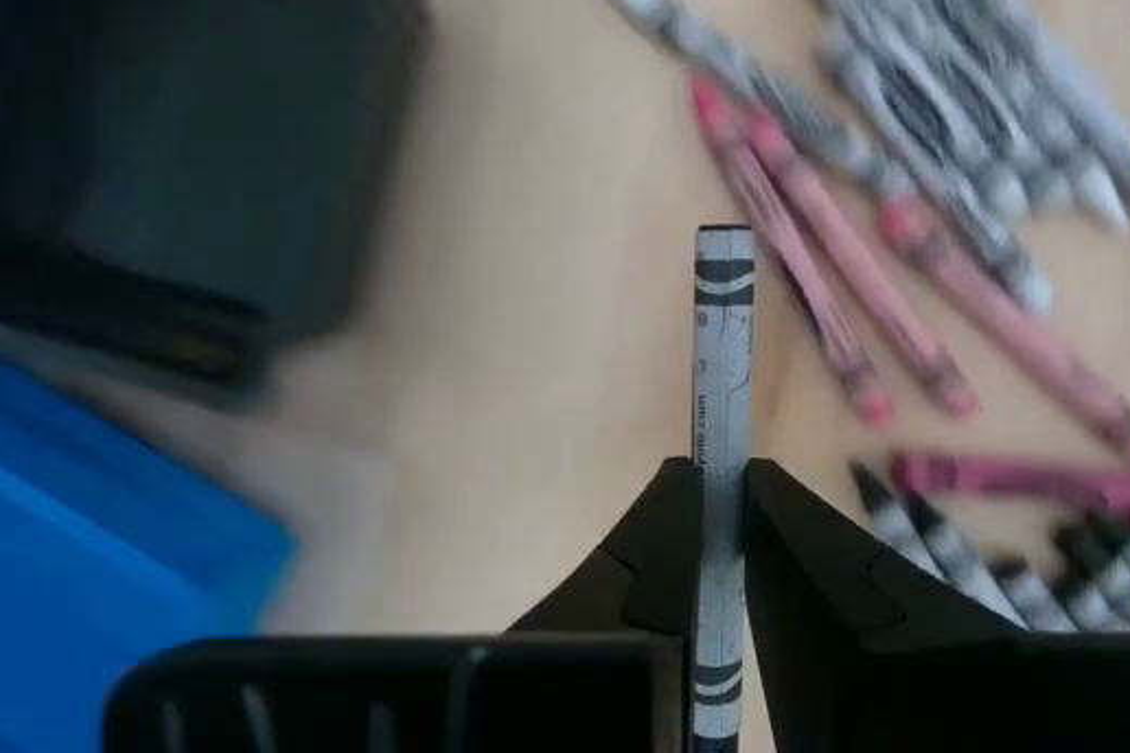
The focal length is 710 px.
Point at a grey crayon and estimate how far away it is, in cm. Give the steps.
Position in the image: (986, 237)
Edge pixels: (826, 39), (1047, 311)
Apparent size = √((1047 − 826)² + (311 − 39)²) = 350 px
Actual size ≈ 8.2 cm
Distance from the camera = focal length × actual size ÷ apparent size = 710 × 8.2 ÷ 350 = 16.6 cm
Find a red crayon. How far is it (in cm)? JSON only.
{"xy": [1104, 491], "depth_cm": 16.2}
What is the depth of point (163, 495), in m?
0.152
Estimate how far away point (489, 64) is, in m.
0.176
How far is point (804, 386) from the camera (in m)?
0.171
